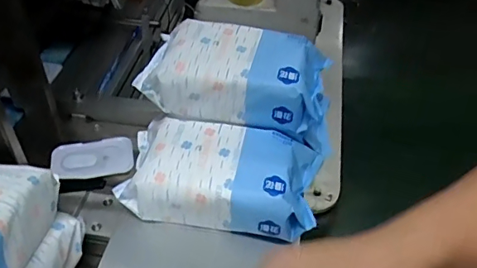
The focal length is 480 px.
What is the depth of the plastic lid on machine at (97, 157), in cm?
60.4
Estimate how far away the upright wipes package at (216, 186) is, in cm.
47.8
